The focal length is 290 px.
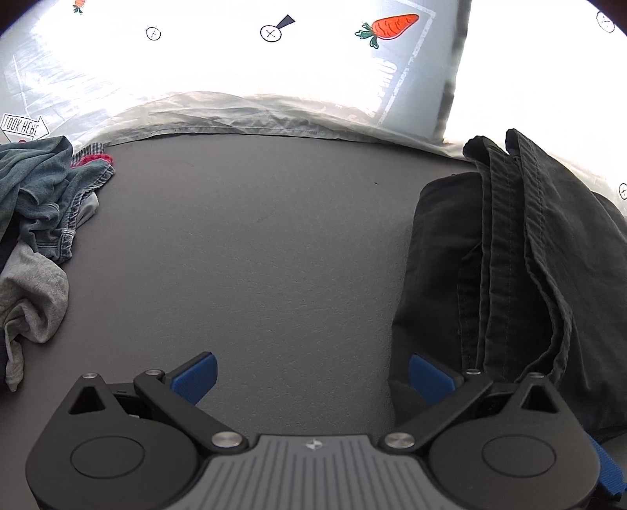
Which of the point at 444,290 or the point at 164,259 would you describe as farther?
the point at 164,259

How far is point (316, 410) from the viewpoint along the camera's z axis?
0.21 meters

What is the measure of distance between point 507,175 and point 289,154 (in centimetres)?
26.5

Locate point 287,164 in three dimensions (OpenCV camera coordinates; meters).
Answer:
(-0.031, -0.151, 0.344)

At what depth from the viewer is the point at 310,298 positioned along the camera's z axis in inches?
9.91

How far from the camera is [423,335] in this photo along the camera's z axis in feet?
0.65

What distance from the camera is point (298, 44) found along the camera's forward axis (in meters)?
0.27

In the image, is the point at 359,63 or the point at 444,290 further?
the point at 359,63

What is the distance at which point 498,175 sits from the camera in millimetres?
182

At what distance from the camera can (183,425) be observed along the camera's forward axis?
6.4cm

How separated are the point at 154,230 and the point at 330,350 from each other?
24.4 cm

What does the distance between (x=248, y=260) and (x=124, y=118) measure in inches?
18.15

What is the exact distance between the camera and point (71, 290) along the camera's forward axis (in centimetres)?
27.5

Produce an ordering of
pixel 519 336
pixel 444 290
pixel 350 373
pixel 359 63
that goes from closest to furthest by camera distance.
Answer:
pixel 519 336 < pixel 444 290 < pixel 350 373 < pixel 359 63

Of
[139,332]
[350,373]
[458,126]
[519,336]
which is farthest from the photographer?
[458,126]

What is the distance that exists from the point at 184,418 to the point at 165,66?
50.4 centimetres

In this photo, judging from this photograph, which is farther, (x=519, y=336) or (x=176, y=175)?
(x=176, y=175)

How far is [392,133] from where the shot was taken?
0.34 m

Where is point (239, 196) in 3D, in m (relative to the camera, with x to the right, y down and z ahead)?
(-0.084, -0.103, 0.321)

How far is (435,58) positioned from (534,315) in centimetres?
28.8

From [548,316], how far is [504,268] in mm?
47

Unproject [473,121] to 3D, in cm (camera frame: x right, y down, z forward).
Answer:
(20.5, -20.9, 28.9)

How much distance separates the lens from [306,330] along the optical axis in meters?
0.24
